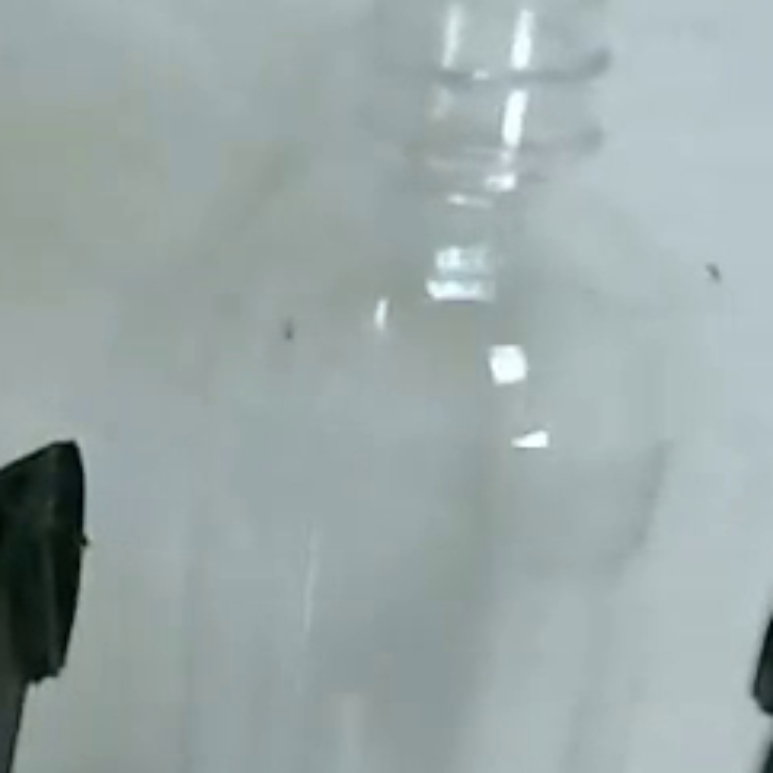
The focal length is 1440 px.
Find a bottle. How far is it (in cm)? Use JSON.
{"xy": [436, 394], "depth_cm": 15.2}
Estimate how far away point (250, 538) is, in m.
0.158
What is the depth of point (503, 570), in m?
0.158
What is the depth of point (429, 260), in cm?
14.8
